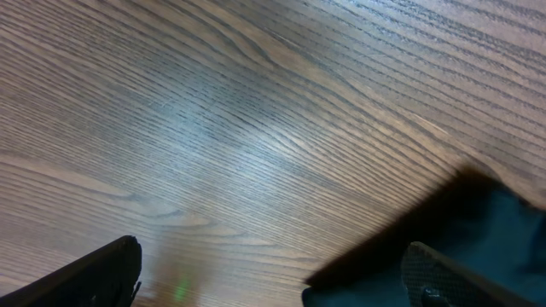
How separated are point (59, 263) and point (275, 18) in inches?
12.87

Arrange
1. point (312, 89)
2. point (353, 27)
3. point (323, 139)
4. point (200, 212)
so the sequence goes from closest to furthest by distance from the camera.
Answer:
point (353, 27) → point (312, 89) → point (323, 139) → point (200, 212)

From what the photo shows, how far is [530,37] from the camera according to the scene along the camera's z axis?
151 millimetres

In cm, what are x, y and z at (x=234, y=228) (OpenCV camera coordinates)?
(-3.6, 6.6, 24.9)

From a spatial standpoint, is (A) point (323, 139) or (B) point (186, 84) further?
(A) point (323, 139)

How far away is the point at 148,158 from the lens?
205 mm

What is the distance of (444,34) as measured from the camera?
0.493 ft

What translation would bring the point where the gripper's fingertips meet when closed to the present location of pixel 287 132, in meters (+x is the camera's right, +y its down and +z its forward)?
(0.010, -0.049, 0.094)

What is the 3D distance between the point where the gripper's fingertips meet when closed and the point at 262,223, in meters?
0.15

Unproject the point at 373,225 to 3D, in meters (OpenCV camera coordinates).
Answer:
(0.087, 0.063, 0.244)

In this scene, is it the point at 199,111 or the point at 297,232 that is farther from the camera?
the point at 297,232

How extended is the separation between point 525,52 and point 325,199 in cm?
15.5

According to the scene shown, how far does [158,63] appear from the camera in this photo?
164 mm

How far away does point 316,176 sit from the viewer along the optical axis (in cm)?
21.2

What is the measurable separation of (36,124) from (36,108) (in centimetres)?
1.4

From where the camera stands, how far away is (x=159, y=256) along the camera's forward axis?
0.28 m

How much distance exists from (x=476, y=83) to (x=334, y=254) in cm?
18.6

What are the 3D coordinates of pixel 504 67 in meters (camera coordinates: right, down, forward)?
(0.135, -0.051, 0.160)

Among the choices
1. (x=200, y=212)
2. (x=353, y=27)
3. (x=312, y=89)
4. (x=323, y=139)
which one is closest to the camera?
(x=353, y=27)

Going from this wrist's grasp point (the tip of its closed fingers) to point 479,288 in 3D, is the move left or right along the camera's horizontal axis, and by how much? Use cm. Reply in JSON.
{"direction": "right", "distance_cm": 4.7}

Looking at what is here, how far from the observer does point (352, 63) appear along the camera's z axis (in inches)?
6.33

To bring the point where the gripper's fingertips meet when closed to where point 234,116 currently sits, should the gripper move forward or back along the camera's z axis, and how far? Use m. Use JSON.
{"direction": "forward", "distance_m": 0.088}

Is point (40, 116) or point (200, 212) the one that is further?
point (200, 212)

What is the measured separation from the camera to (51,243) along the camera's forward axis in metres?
0.27

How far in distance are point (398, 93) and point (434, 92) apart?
22mm

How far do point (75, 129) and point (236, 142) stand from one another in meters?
0.11

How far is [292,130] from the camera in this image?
18.8 cm
